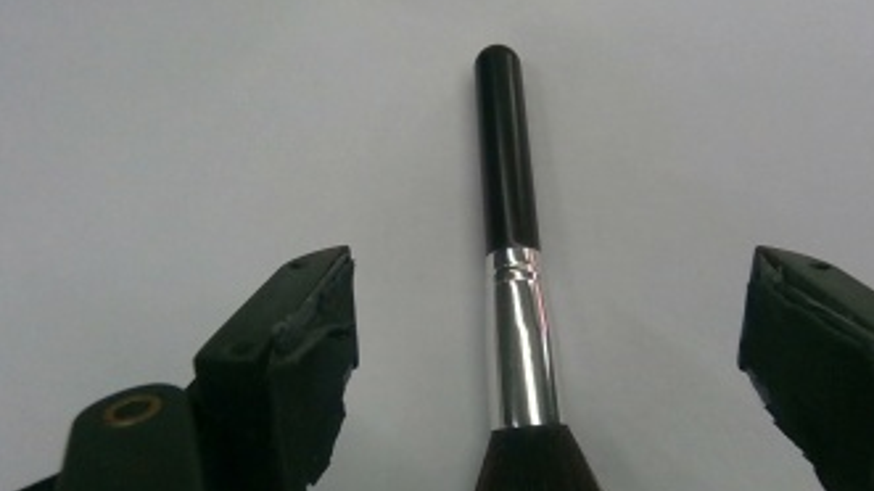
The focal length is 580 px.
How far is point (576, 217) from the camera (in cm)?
18.9
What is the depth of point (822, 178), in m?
0.192
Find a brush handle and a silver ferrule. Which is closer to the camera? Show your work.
Brush handle: at (505, 149), depth ≈ 18.2 cm
Silver ferrule: at (521, 365), depth ≈ 15.5 cm
Compare the depths: 15.5 < 18.2
Answer: silver ferrule
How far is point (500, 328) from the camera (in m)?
0.161
